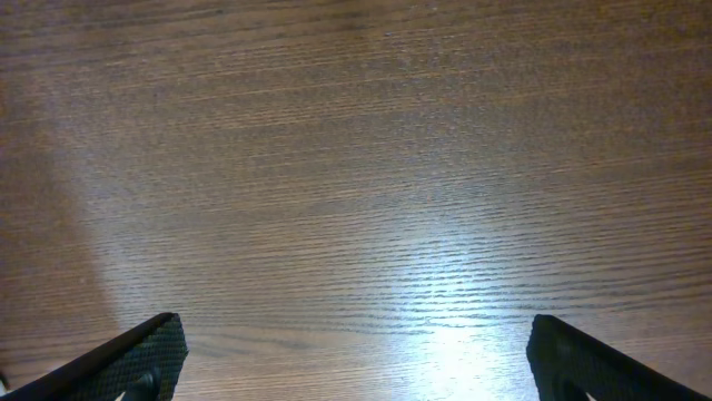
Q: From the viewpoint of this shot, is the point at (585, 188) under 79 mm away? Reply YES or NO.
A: NO.
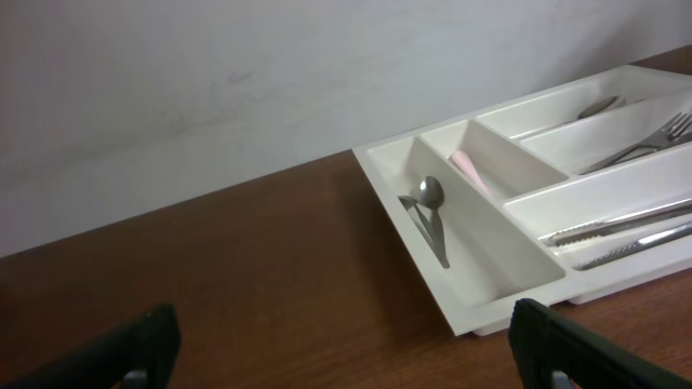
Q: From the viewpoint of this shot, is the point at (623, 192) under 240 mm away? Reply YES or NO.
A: NO.
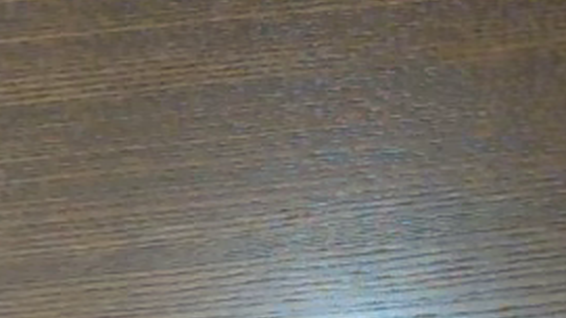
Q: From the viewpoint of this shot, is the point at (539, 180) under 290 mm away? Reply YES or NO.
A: YES.
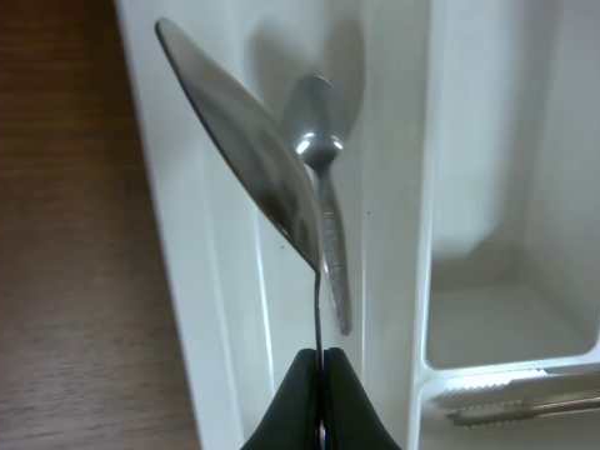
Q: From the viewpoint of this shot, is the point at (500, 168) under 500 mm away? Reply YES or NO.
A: YES.
